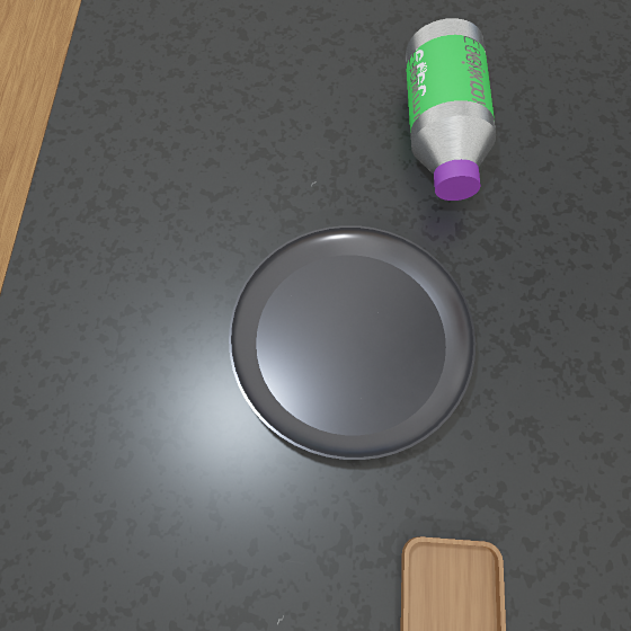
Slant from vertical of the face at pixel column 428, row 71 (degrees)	50
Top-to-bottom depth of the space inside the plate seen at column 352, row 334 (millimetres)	12
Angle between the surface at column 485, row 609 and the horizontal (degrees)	0
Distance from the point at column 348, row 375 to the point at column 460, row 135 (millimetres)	173
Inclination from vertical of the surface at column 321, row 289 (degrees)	90
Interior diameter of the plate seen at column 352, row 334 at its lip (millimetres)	154
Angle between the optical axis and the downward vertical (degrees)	21
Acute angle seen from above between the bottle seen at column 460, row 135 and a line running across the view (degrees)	90
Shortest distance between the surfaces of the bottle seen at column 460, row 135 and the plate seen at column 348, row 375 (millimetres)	38
